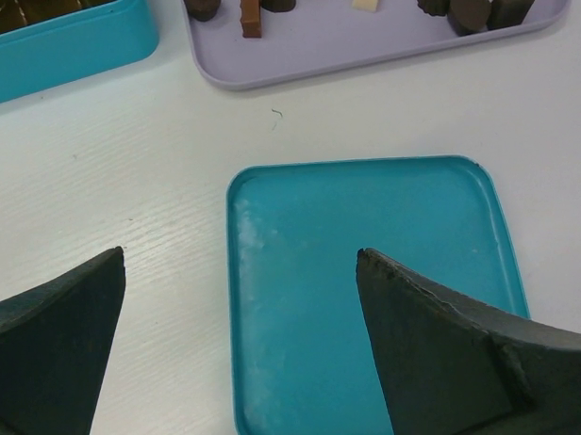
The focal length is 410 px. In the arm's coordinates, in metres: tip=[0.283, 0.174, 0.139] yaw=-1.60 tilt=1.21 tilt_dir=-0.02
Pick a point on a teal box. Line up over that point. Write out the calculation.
Teal box: pixel (99, 39)
Spot straight below the gripper: (245, 296)
Gap right in the image: about -0.107 m
Gap up in the image: about 0.184 m
Image right, in the arm's axes = (cos(yaw), sin(yaw)) = (cos(-1.60), sin(-1.60)) = (-0.029, -1.000)
Image up, in the arm's axes = (-sin(yaw), cos(yaw)) = (1.000, -0.029)
Move = gap right * image right + gap up * image up = -0.107 * (-0.029, -1.000) + 0.184 * (1.000, -0.029) = (0.187, 0.102) m
Target = tip + move = (0.283, 0.174) + (0.187, 0.102) = (0.470, 0.276) m
Length of the move = sqrt(0.187^2 + 0.102^2) = 0.213 m
Lined up before the move (within 0.02 m)? 0.213 >= 0.02, so no
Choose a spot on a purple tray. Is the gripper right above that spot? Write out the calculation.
Purple tray: pixel (321, 39)
Spot straight below the gripper: (245, 296)
Gap right in the image: about 0.062 m
Gap up in the image: about 0.205 m
Image right, in the arm's axes = (cos(yaw), sin(yaw)) = (cos(-1.60), sin(-1.60)) = (-0.029, -1.000)
Image up, in the arm's axes = (-sin(yaw), cos(yaw)) = (1.000, -0.029)
Move = gap right * image right + gap up * image up = 0.062 * (-0.029, -1.000) + 0.205 * (1.000, -0.029) = (0.203, -0.068) m
Target = tip + move = (0.283, 0.174) + (0.203, -0.068) = (0.486, 0.106) m
Length of the move = sqrt(0.203^2 + (-0.068)^2) = 0.214 m
Lined up (within 0.02 m)? 0.214 >= 0.02, so no
